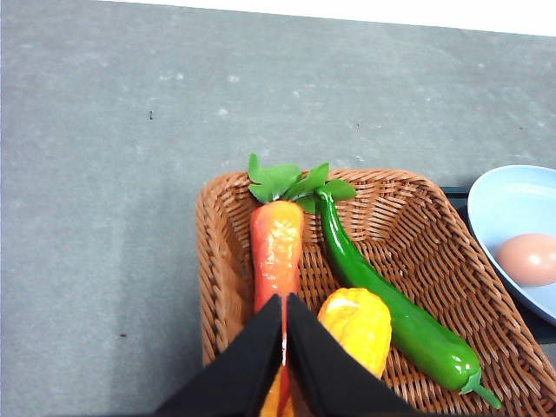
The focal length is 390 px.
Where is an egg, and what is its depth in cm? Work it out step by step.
Pixel: (530, 259)
Edge pixels: (525, 234), (525, 285)
Size in the image = 285 - 234 = 51 px
Physical size: about 4.3 cm
Distance from the camera = focal length * physical size / size in the image = 390 * 4.3 / 51 = 32.9 cm
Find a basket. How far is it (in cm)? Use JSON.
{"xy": [222, 270], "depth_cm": 24.3}
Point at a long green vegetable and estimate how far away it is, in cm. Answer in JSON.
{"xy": [394, 311], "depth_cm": 27.1}
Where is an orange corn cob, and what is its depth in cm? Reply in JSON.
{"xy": [357, 325], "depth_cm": 23.7}
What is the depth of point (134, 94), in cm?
45.7
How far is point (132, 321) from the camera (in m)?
0.280
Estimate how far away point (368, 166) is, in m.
0.433
